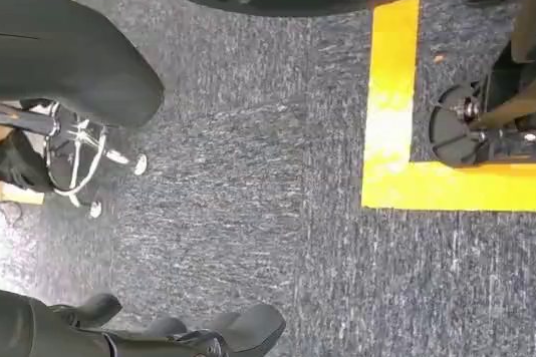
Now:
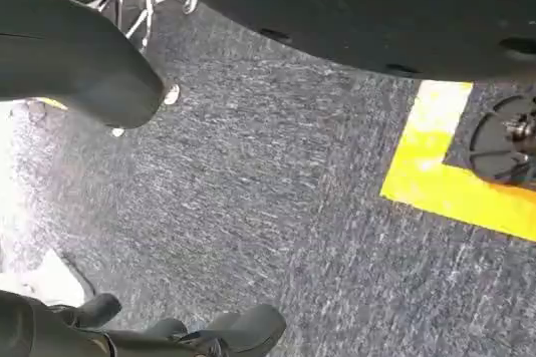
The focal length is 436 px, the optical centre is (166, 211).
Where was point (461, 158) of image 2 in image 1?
[425, 153]
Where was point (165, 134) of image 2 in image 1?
[142, 203]
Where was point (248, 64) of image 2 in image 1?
[205, 120]
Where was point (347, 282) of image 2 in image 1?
[356, 298]
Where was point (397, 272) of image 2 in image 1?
[401, 275]
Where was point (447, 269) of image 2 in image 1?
[447, 259]
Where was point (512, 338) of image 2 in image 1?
[533, 310]
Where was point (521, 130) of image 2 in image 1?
[470, 111]
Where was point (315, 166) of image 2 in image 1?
[293, 196]
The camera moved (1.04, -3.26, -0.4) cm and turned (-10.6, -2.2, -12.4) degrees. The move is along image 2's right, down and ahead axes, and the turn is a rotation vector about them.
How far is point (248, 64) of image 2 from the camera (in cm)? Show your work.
Same point in image 1: (205, 120)
Lens distortion: small
With the camera's turn undone = (205, 120) rotated by (10.6, 2.2, 12.4) degrees = (253, 45)
Disparity in y = 45 - 64 = -19 px
Pixels from centre = 45 - 211 = -166 px
Depth = (focal length * move down - pixels from centre * move ahead) / disparity = (436 * (-3.26) - (-166) * (-0.4)) / (-19) = (-1421.36 - 66.4) / (-19) = -1487.76 / (-19) = 78.3 cm
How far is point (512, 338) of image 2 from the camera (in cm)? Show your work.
Same point in image 1: (533, 310)
Lens distortion: too large to triangulate
Depth by eye: about 46.0 cm
